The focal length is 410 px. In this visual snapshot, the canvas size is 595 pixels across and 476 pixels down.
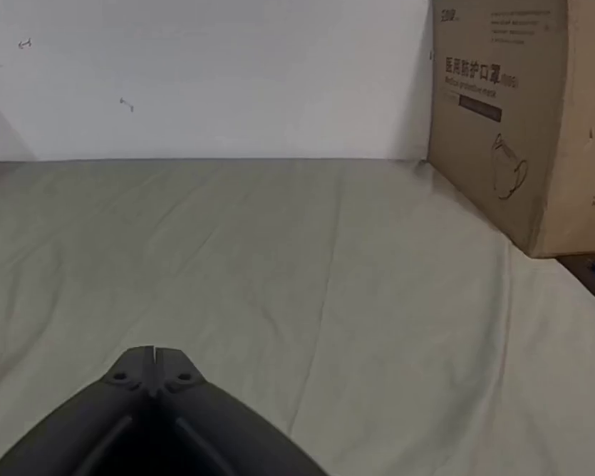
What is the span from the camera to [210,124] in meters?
1.146

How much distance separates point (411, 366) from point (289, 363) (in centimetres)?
14.3

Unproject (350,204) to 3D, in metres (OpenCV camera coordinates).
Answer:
(0.117, -0.070, 0.887)

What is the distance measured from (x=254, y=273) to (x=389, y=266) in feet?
0.722

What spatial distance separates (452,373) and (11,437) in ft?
1.543

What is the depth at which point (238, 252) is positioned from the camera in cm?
67.0

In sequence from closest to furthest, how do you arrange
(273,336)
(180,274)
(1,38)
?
(273,336), (180,274), (1,38)

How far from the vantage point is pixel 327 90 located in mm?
1143

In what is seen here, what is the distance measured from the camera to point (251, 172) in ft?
3.469

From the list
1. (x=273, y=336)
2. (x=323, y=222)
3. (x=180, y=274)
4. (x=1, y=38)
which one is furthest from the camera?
(x=1, y=38)

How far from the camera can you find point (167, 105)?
110.6 cm

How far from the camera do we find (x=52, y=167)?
1.043 meters

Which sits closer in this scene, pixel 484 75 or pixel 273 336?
pixel 273 336

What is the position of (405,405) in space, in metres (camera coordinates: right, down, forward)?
(0.124, 0.174, 0.412)

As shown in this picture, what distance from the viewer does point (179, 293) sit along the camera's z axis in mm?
553

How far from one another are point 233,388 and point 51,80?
44.17 inches

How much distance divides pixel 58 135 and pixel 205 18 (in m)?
0.606

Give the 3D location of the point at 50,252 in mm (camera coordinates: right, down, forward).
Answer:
(-416, 35, 605)

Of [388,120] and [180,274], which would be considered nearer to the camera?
[180,274]

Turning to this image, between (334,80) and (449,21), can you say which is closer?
(449,21)

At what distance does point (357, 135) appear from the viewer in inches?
47.64

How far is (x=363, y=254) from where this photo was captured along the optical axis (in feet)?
2.270

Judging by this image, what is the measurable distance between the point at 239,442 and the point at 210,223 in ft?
2.312
